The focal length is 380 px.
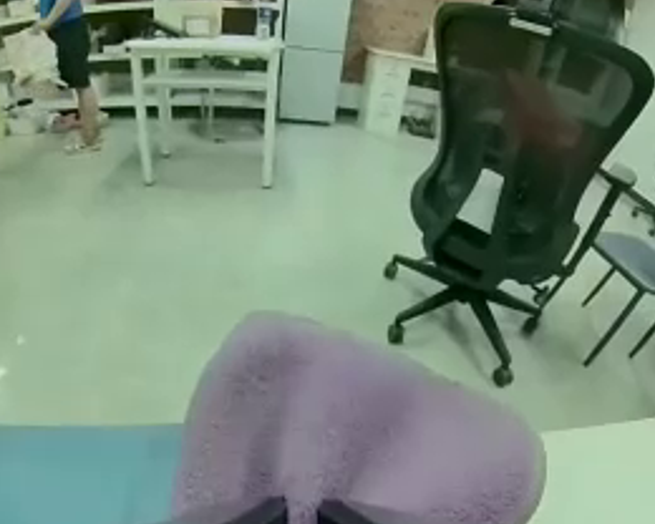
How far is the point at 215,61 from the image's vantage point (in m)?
3.04

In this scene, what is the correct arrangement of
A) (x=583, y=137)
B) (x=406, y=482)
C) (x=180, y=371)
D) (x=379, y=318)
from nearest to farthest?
1. (x=406, y=482)
2. (x=583, y=137)
3. (x=180, y=371)
4. (x=379, y=318)

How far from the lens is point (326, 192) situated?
7.446 ft

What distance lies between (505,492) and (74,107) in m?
3.99

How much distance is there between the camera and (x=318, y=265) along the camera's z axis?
1.62 meters

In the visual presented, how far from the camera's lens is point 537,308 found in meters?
1.43

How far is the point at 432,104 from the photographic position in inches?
150.30

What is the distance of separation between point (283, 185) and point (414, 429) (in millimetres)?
2240

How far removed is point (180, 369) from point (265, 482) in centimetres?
108.4

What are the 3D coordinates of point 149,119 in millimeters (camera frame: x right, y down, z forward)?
(-1566, -1314, 3155)

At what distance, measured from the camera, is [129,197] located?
1.93m

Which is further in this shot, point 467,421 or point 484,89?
point 484,89

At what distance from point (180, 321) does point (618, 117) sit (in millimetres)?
1355

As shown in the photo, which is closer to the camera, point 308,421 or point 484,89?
point 308,421

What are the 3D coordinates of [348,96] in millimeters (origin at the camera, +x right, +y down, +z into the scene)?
(227, -1687, 3791)

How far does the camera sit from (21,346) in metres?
1.02

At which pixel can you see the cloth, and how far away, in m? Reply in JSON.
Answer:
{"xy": [353, 419], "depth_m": 0.118}

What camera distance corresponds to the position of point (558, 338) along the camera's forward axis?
4.775 feet
